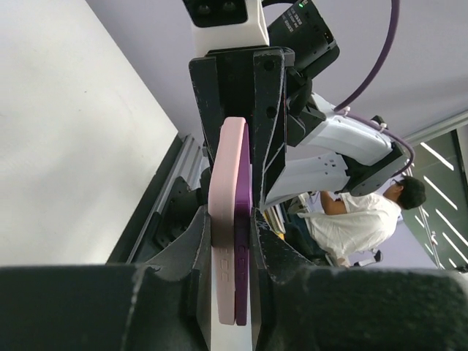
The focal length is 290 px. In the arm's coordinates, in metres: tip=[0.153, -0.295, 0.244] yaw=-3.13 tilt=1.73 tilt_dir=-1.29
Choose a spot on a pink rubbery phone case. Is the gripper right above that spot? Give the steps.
Pink rubbery phone case: pixel (221, 194)
Going straight down, the gripper lands: left of the image
Gap right in the image ≈ -0.021 m, after correcting for the viewing angle (in raw pixels, the point is right of the landing spot)
Gap up in the image ≈ -0.014 m
Image right, in the arm's axes = (cos(yaw), sin(yaw)) = (cos(-3.13), sin(-3.13)) = (-1.000, -0.012)
Image up, in the arm's axes = (-sin(yaw), cos(yaw)) = (0.012, -1.000)
Move = gap right * image right + gap up * image up = -0.021 * (-1.000, -0.012) + (-0.014) * (0.012, -1.000) = (0.021, 0.014) m
Target = tip + move = (0.153, -0.295) + (0.021, 0.014) = (0.174, -0.281) m
Length of the move = sqrt(0.021^2 + 0.014^2) = 0.025 m
Lined up (within 0.02 m)? 0.025 >= 0.02, so no
